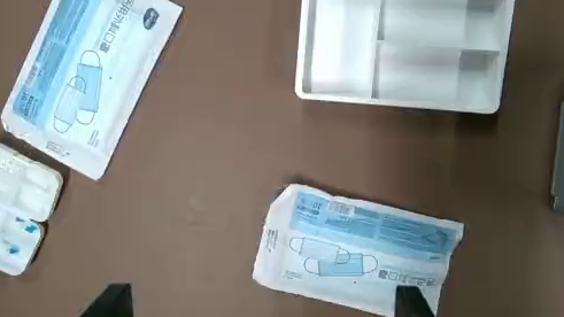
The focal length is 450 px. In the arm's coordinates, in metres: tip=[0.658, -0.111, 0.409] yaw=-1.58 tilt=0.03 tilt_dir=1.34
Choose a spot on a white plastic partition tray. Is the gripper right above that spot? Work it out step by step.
White plastic partition tray: pixel (384, 40)
Going straight down, the gripper lands at: (299, 149)
Gap right in the picture ~ 0.103 m
Gap up in the picture ~ 0.131 m
Picture right, in the arm's axes = (cos(yaw), sin(yaw)) = (cos(-1.58), sin(-1.58)) = (-0.009, -1.000)
Picture up, in the arm's axes = (-sin(yaw), cos(yaw)) = (1.000, -0.009)
Move = gap right * picture right + gap up * picture up = 0.103 * (-0.009, -1.000) + 0.131 * (1.000, -0.009) = (0.130, -0.104) m
Goal = tip + move = (0.658, -0.111) + (0.130, -0.104) = (0.788, -0.215) m
Distance to move = sqrt(0.130**2 + (-0.104)**2) = 0.166 m
Lined up (within 0.02 m)? 0.166 >= 0.02, so no
